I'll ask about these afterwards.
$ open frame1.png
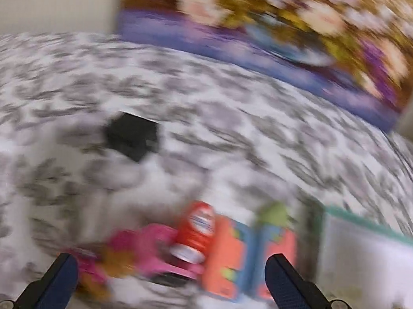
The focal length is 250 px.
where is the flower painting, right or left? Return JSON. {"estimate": "right"}
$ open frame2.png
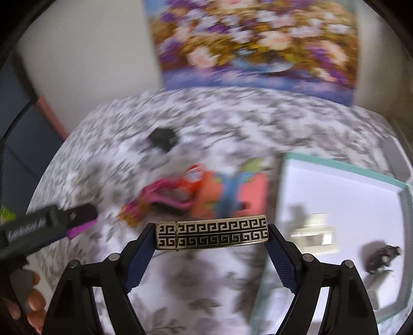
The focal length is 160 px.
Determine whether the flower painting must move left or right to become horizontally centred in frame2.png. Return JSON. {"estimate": "left"}
